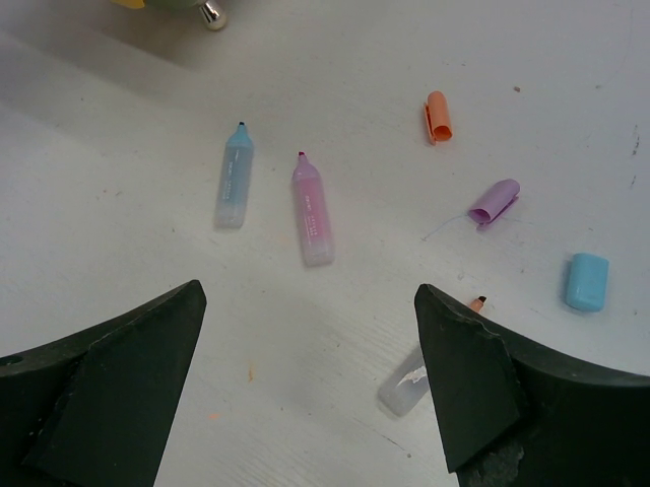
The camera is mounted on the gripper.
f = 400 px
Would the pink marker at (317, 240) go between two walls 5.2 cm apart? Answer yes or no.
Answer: yes
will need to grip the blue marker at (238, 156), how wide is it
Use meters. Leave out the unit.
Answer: 0.024
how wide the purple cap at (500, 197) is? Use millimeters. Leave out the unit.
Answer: 20
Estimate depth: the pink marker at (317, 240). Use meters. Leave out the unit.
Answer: 0.311
